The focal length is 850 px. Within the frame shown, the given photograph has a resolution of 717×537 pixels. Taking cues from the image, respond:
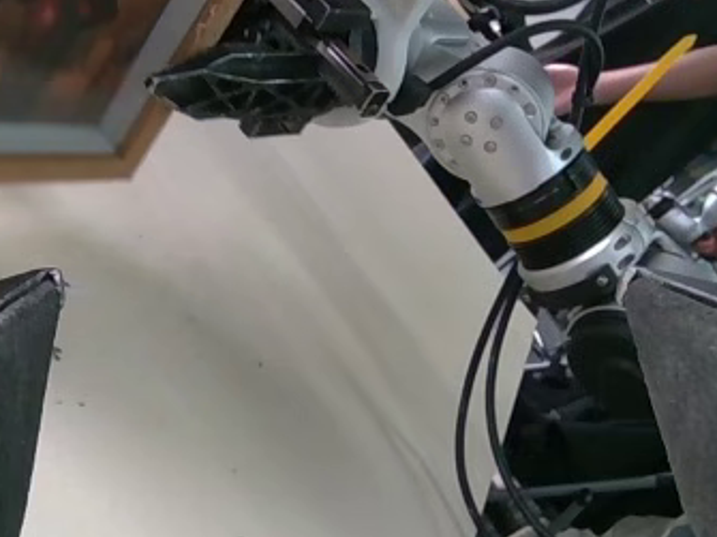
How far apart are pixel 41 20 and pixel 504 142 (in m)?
0.21

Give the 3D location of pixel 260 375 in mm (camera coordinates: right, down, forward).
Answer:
(-45, 49, 386)

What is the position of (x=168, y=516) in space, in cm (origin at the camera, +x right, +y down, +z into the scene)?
(-6.7, 8.7, 29.1)

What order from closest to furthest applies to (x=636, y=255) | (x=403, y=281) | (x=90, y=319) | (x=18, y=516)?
(x=18, y=516)
(x=90, y=319)
(x=636, y=255)
(x=403, y=281)

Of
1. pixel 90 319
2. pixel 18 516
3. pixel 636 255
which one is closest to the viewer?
pixel 18 516

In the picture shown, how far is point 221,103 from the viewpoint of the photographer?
32.4cm

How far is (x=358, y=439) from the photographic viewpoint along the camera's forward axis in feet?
1.38

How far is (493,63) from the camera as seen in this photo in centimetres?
38.2

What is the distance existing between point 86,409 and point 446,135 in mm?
204

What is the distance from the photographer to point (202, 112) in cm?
32.7

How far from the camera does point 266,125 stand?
13.73 inches

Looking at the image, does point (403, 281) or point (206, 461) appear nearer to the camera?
point (206, 461)

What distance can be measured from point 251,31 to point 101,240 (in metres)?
0.11

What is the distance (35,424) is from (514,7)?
1.059 ft

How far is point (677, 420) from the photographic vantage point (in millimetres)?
97

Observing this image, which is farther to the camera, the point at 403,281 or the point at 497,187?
the point at 403,281

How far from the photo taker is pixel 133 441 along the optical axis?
29.8 cm

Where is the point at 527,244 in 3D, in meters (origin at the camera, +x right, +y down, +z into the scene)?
(0.082, -0.012, 0.422)

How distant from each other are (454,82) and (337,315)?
0.16 metres

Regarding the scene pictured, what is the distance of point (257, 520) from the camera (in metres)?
0.33

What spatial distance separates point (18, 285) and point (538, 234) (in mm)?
348

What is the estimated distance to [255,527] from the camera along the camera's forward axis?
0.32 meters
